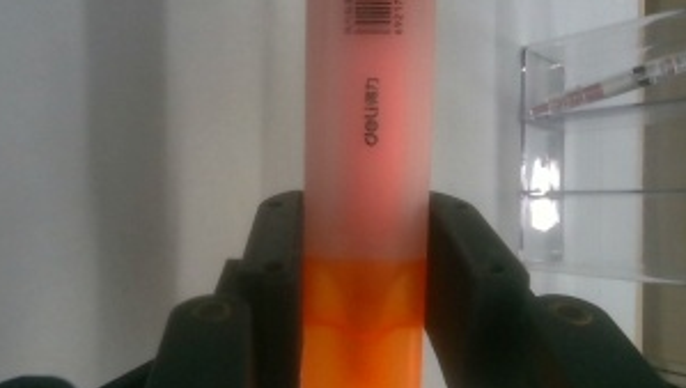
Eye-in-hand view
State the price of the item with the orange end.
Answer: Can't tell from the photo
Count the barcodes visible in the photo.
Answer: One barcode
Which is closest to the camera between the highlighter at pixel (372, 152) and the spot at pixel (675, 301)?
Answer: The highlighter at pixel (372, 152).
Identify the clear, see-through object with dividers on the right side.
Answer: It is a clear plastic tray or organizer.
